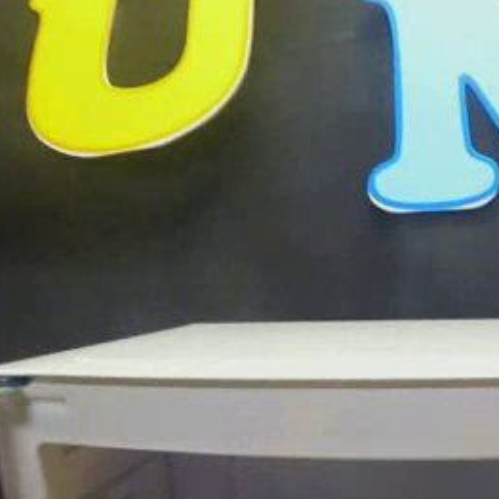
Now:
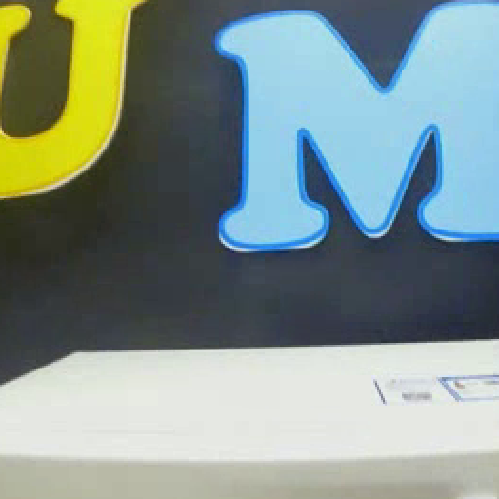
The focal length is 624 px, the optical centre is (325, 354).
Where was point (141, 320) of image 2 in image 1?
[273, 294]
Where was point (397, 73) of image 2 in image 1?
out of view
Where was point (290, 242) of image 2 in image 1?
[455, 202]
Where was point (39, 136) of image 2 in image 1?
[152, 85]
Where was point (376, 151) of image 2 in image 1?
out of view
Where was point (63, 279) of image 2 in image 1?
[179, 245]
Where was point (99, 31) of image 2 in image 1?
out of view
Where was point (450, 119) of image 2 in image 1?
out of view
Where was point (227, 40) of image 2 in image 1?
out of view
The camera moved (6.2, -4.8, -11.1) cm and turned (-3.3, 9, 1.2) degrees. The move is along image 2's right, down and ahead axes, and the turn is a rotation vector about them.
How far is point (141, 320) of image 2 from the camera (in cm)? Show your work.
Same point in image 1: (273, 294)
Lens distortion: too large to triangulate
Depth by eye ≈ 63.2 cm
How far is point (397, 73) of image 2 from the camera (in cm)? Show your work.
Same point in image 1: out of view, so can't triangulate
Depth by eye ≈ 56.7 cm
